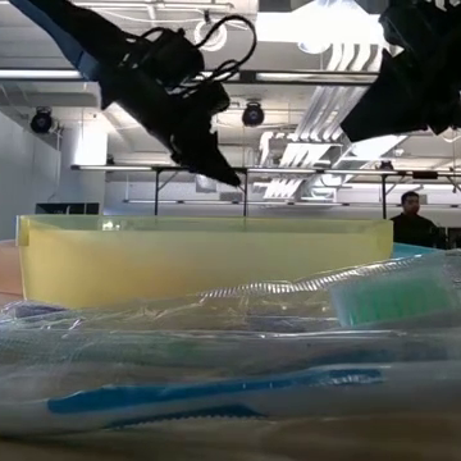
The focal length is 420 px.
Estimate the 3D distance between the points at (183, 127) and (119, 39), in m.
0.154
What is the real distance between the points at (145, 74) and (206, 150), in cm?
12.7
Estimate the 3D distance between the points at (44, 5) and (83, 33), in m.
0.054
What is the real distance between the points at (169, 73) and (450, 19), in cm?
33.7
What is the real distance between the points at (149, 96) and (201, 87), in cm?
6.9
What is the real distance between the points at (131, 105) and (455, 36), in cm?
37.3
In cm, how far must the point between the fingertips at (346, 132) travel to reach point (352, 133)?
1.4
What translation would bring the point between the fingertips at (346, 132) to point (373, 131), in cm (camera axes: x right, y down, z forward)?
2.8, -0.1, 0.1
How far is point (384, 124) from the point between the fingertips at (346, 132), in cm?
4.0
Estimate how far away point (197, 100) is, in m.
0.545
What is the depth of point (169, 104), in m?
0.545
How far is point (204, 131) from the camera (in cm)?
53.9
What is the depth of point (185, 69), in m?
0.584
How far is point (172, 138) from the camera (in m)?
0.480
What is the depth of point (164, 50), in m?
0.566
